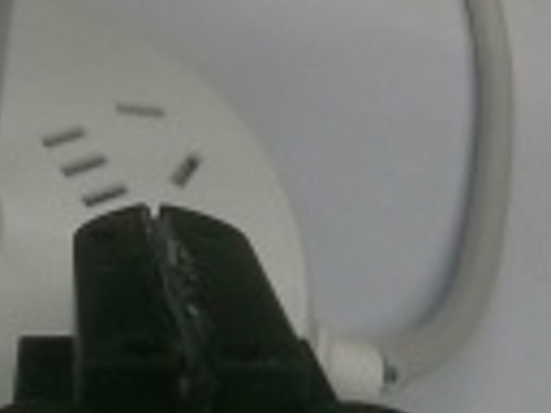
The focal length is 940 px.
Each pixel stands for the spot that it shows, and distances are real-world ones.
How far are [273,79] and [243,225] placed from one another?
3.05 inches

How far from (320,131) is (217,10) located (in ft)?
0.135

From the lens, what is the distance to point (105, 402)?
7.6 cm

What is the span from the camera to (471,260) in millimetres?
190

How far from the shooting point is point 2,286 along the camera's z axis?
0.124 metres

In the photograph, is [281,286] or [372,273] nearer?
[281,286]

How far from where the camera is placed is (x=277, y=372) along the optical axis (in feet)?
0.256

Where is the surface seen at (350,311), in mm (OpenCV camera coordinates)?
(13, 20, 181)

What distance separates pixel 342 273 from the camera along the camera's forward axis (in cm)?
18.6

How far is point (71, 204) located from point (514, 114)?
0.398 ft

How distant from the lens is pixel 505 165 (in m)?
0.211

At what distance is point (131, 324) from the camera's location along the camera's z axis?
82 millimetres

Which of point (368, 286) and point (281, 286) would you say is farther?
point (368, 286)

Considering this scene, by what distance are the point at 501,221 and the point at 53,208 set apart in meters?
0.099

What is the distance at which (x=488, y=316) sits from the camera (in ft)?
0.624

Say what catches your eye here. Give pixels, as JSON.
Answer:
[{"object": "white cable", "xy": [492, 92]}]

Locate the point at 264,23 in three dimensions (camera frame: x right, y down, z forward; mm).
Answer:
(-4, -43, 228)
